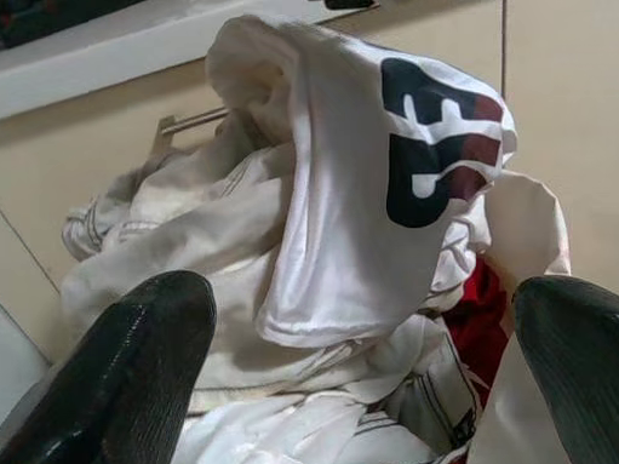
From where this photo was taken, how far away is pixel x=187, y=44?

0.427 m.

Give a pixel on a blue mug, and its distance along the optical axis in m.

Not in frame.

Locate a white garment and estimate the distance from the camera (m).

x=347, y=199, 0.274 m

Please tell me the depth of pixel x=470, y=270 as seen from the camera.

0.365 m.

